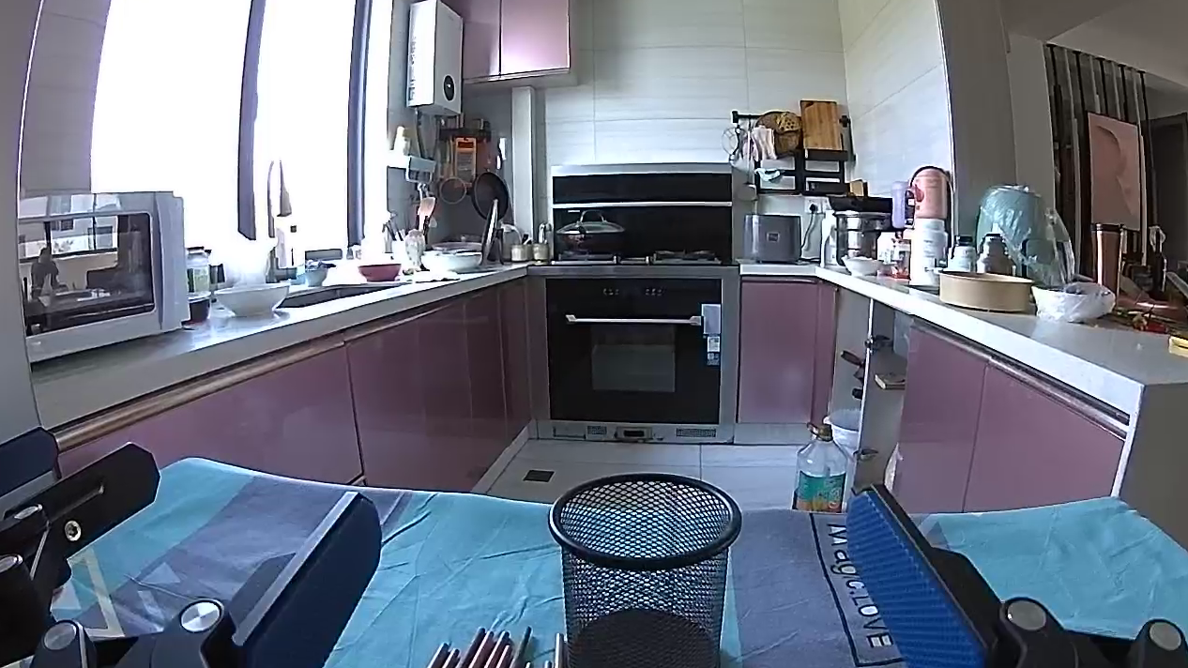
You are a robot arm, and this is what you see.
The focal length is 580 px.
[request] If I crop a thin strip at a time from the right side, which of the oven at 641,354 or the wooden chopstick at 443,655 stays in the picture longer?
[a] the wooden chopstick
[b] the oven
[reply] a
[request] Suppose the wooden chopstick at 443,655 and the oven at 641,354 traded spots. Would the wooden chopstick at 443,655 then be nearer the camera than the oven at 641,354?
[a] yes
[b] no
[reply] b
[request] If this photo were rotated 90 degrees clockwise, would the wooden chopstick at 443,655 end up below or above the oven at 641,354?
[a] above
[b] below
[reply] a
[request] A rope from the camera is just long enough to reach the wooden chopstick at 443,655. Would it reach the oven at 641,354 too?
[a] no
[b] yes
[reply] a
